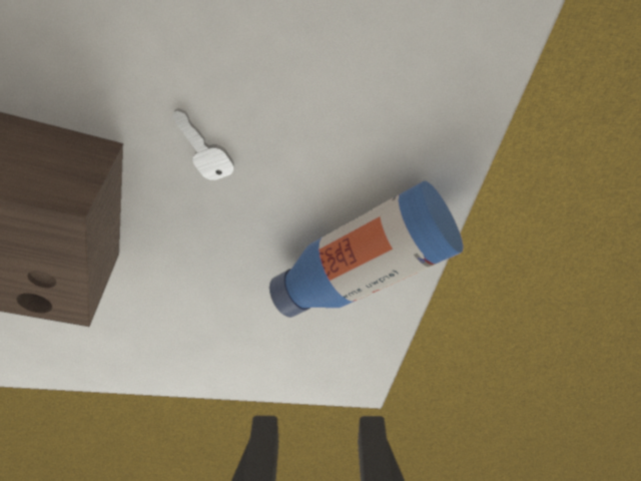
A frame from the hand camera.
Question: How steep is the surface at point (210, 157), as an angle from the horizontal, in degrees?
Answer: 0

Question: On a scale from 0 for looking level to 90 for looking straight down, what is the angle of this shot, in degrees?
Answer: 44

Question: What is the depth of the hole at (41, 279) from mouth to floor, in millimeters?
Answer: 3

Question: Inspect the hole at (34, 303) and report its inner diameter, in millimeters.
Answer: 19

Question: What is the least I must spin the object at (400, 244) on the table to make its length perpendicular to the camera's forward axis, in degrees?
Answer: 39

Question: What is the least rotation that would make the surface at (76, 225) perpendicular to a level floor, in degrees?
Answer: 90

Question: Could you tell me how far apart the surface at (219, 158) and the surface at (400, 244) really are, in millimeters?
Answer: 110

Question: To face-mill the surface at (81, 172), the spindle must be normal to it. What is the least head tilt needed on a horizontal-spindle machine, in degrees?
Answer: 0

